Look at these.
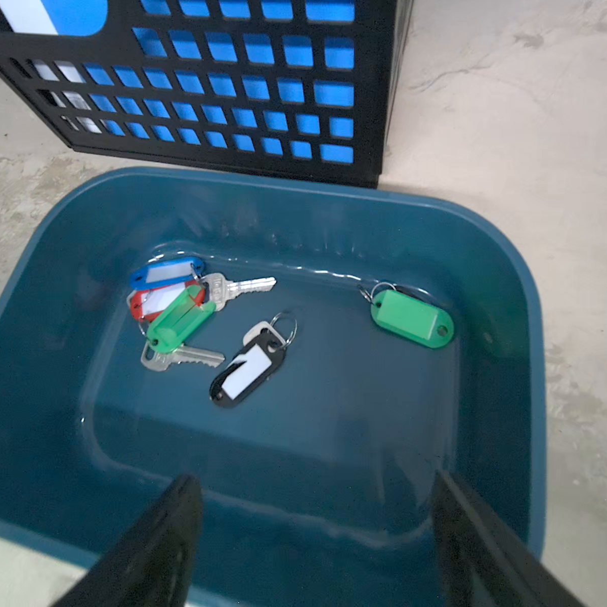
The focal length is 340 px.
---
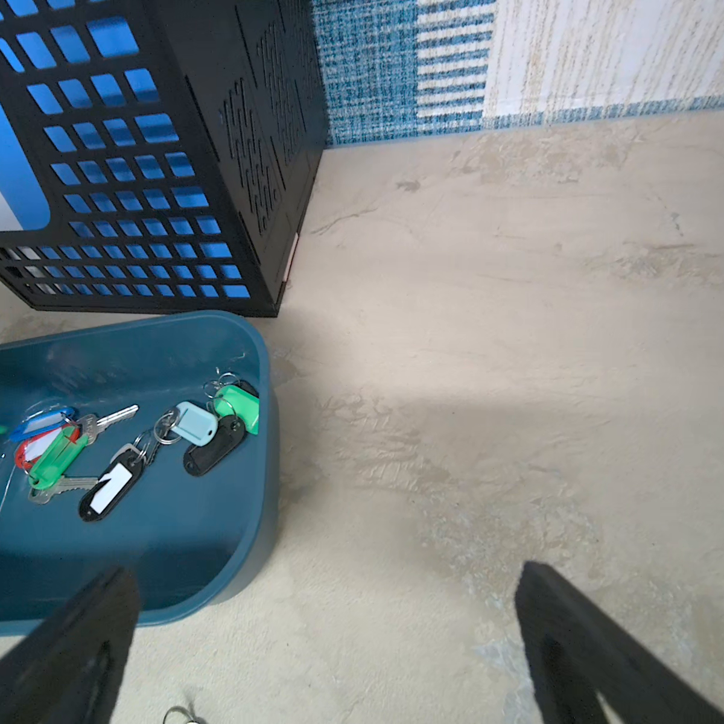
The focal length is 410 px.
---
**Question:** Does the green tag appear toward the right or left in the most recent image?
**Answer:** left

